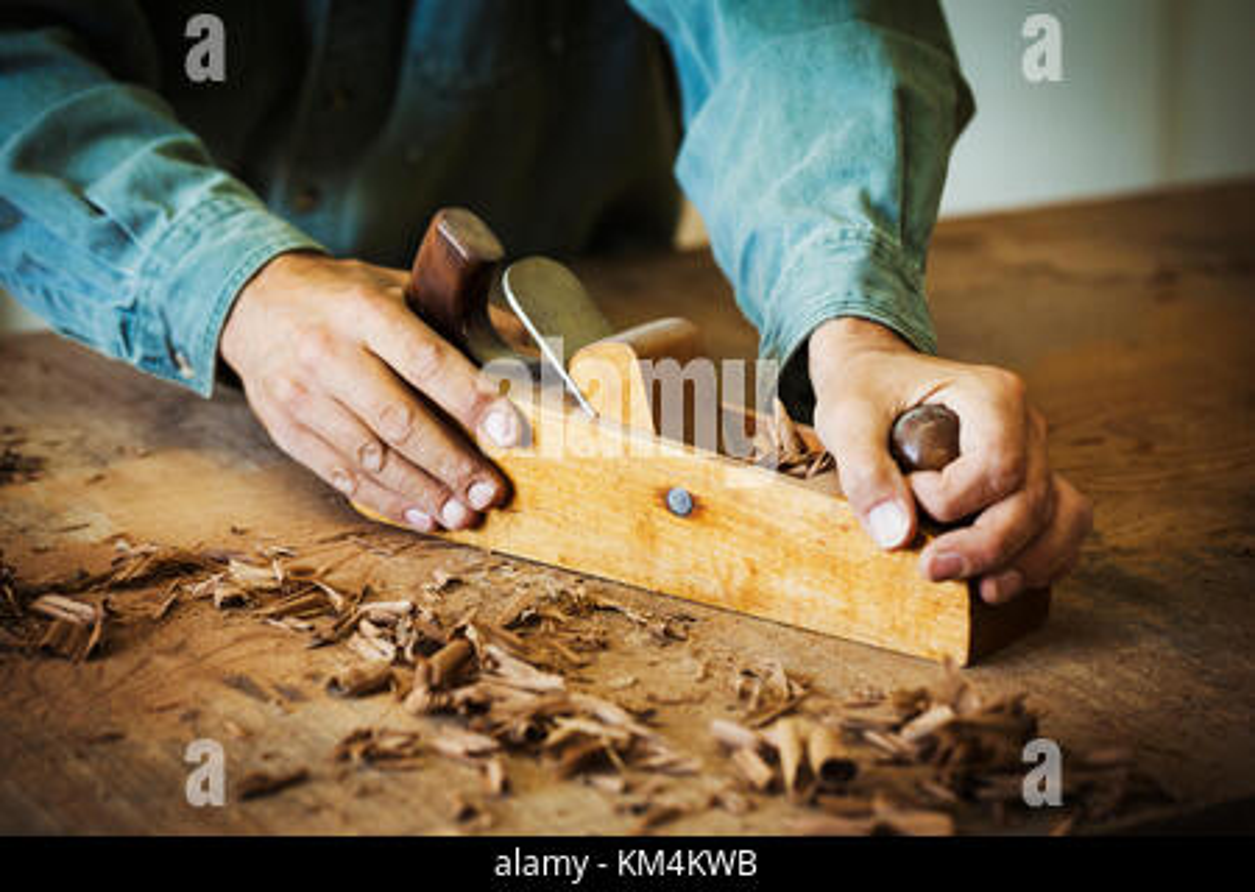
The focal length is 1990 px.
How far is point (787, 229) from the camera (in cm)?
93.9
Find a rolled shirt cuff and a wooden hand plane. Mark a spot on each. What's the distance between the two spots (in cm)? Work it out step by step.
Rolled shirt cuff: pixel (204, 285), depth ≈ 93.0 cm
Wooden hand plane: pixel (687, 489), depth ≈ 83.0 cm
Offset in the image plane ≈ 24.1 cm
Depth offset = 93.0 − 83.0 = 10.0 cm
Total distance = √(offset in the image plane² + depth offset²) = √(24.1² + 10.0²) = 26.1 cm
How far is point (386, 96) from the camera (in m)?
1.23
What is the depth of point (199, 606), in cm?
83.4
